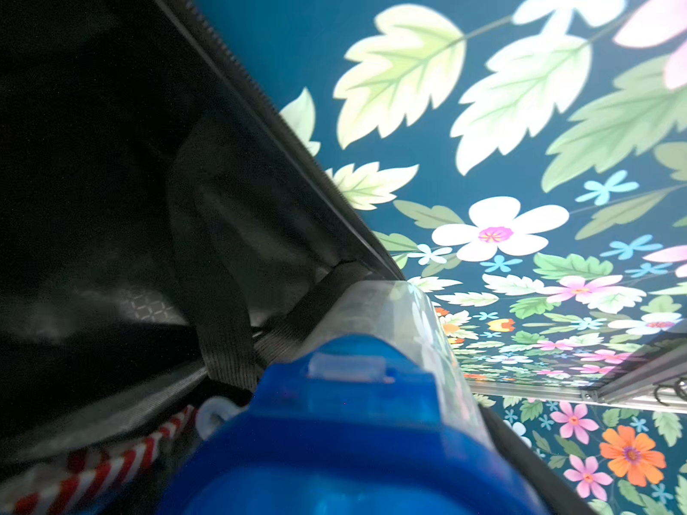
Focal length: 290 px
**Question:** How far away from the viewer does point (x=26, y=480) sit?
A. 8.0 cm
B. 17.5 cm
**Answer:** A

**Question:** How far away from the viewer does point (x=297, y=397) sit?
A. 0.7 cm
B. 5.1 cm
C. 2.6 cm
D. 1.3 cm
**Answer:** B

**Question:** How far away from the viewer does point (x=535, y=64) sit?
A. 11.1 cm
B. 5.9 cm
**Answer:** A

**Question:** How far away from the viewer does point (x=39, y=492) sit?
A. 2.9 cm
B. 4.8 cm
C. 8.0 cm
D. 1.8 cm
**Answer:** C

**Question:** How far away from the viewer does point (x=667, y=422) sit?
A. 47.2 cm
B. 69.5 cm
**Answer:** B

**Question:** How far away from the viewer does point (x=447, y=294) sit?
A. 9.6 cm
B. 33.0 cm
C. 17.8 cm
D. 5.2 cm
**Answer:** B

